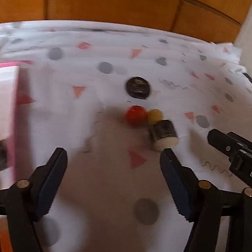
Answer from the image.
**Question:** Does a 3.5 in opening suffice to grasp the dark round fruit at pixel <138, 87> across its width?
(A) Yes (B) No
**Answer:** (A)

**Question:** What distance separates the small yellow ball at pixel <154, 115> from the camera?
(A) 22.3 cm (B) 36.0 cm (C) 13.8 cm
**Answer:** (A)

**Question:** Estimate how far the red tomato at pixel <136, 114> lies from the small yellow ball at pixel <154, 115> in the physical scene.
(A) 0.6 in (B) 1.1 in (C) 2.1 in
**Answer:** (B)

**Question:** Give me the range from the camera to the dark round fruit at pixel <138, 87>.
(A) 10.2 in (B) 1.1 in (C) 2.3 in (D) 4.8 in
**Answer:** (A)

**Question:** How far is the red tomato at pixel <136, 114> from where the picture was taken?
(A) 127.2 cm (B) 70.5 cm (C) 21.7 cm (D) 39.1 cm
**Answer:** (C)

